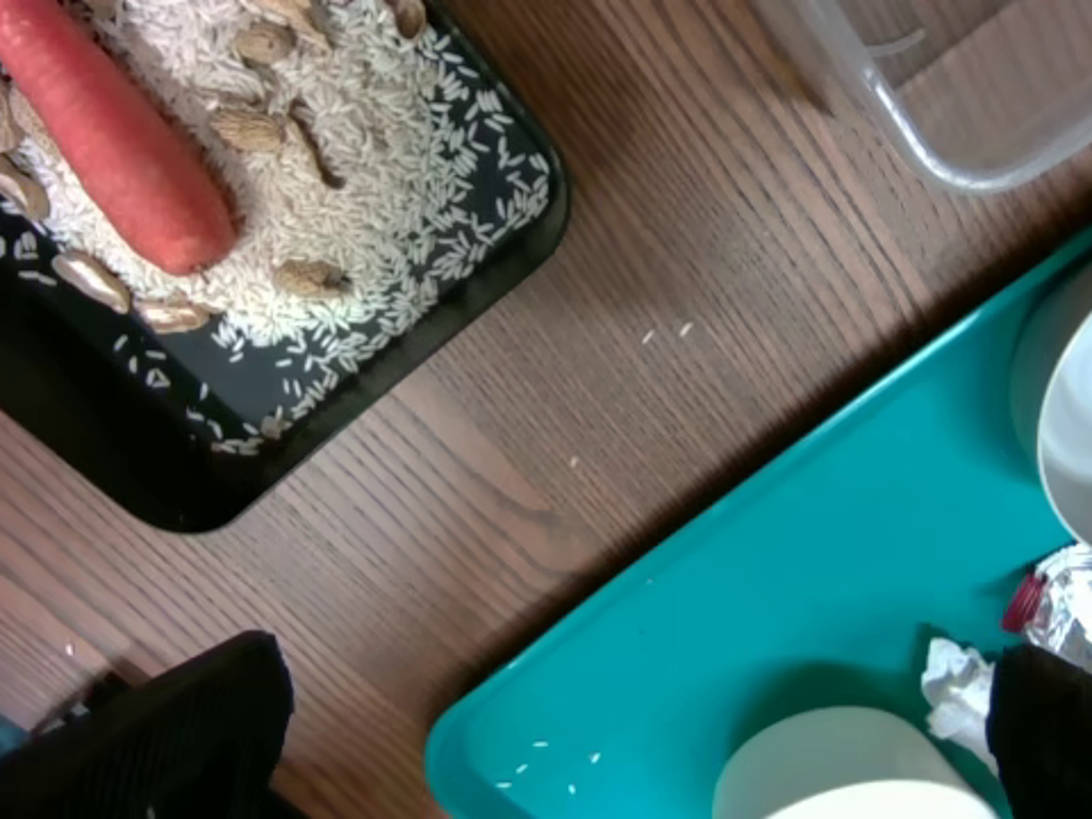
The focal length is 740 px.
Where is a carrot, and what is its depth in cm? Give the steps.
Position in the image: (130, 158)
Edge pixels: (61, 150), (142, 95)
Apparent span = √((142 - 61)² + (150 - 95)²) = 98 px
Actual span ≈ 2.7 cm
Depth = focal length · actual span / apparent span = 740 · 2.7 / 98 = 20.4 cm
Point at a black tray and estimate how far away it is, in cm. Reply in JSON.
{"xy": [14, 331], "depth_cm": 24.1}
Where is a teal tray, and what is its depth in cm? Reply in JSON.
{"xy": [858, 556], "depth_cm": 29.6}
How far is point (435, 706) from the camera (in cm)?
32.8
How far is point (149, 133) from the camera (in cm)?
21.3
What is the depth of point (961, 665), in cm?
30.2
